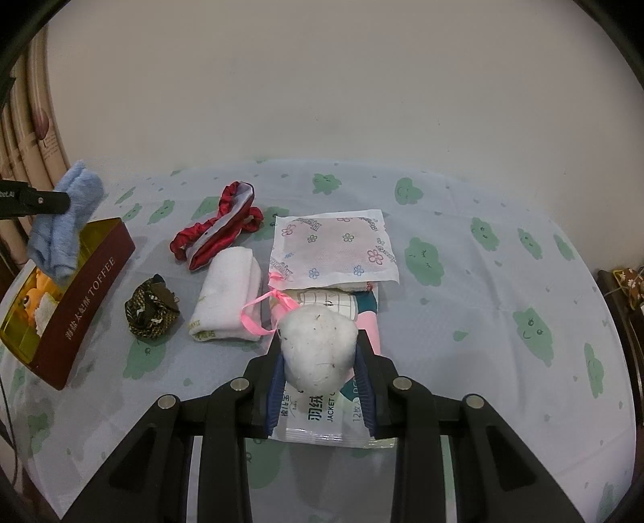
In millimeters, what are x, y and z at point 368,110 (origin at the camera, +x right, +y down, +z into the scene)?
(77, -265, 336)

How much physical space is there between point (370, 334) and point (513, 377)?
0.445 feet

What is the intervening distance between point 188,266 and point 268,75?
0.338m

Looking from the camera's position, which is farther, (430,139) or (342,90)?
(430,139)

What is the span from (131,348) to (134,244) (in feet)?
0.594

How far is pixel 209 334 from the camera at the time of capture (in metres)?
0.175

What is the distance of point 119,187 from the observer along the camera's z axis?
1.536ft

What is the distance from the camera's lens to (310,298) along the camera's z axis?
18.9 centimetres

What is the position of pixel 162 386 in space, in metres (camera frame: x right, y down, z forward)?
(-0.127, 0.090, 0.154)

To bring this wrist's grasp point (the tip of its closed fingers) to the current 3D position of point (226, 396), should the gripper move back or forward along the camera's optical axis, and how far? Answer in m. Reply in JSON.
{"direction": "back", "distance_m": 0.060}

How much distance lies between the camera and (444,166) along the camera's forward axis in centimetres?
37.1

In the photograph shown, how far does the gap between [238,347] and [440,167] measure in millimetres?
417

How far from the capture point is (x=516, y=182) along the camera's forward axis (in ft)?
1.121

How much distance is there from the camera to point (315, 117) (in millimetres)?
362

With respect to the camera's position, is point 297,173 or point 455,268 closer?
point 455,268

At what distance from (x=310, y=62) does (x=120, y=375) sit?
0.478 meters

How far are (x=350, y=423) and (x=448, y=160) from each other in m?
0.424

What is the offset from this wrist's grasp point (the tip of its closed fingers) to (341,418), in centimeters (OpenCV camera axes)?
(1.1, 4.9, -0.1)

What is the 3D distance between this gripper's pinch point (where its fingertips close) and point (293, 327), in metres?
0.031

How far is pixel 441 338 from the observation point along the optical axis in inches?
7.26

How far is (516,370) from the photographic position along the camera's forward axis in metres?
0.152

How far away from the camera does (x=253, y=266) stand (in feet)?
0.683

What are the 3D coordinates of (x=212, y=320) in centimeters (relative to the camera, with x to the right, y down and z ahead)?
(-7.9, 3.4, 16.7)

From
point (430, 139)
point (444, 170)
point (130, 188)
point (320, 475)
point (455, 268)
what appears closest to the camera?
point (320, 475)

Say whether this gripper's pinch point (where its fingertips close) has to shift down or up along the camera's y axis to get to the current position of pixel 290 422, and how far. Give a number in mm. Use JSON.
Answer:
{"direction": "down", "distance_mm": 52}

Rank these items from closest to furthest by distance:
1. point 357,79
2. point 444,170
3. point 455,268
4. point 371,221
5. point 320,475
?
point 320,475 → point 371,221 → point 455,268 → point 357,79 → point 444,170

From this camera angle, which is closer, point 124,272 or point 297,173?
point 124,272
